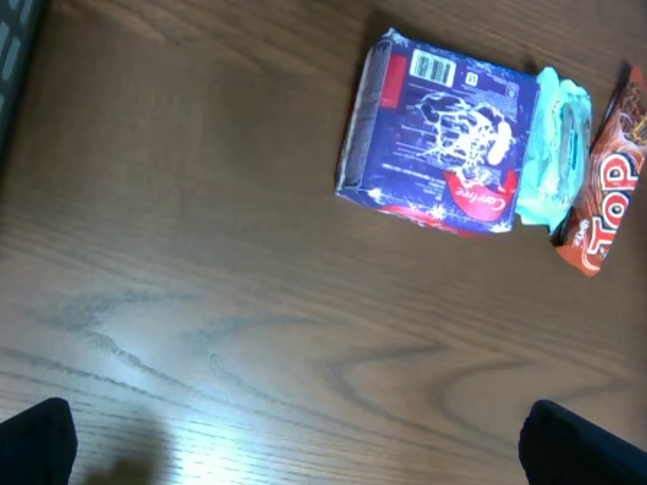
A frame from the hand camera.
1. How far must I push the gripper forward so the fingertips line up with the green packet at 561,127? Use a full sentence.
Moving straight along its axis, the tool tip reaches the level of the green packet at 561,127 after 309 millimeters.
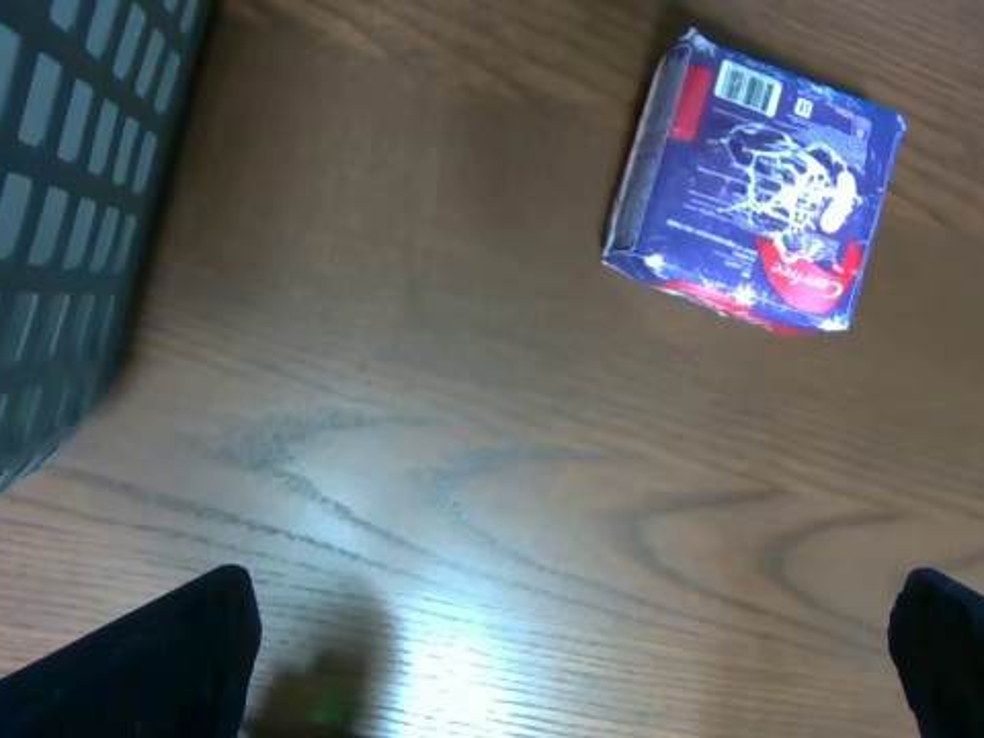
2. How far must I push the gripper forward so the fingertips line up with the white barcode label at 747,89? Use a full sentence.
Moving straight along its axis, the tool tip reaches the level of the white barcode label at 747,89 after 284 millimeters.
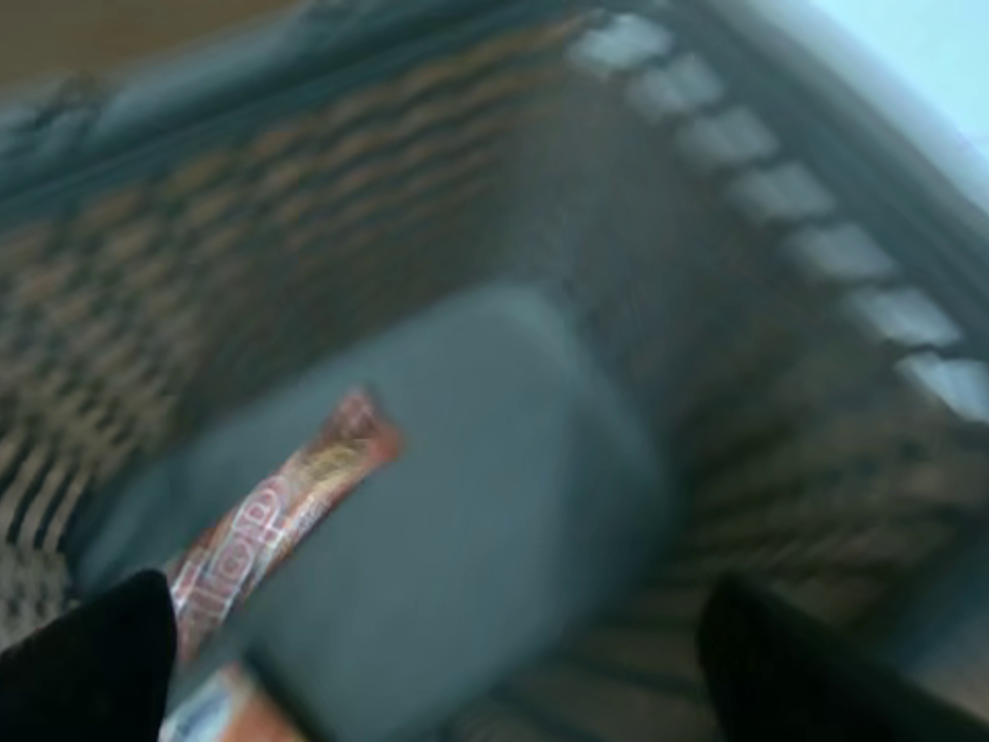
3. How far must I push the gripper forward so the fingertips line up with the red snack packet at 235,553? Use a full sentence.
Moving straight along its axis, the tool tip reaches the level of the red snack packet at 235,553 after 243 millimeters.
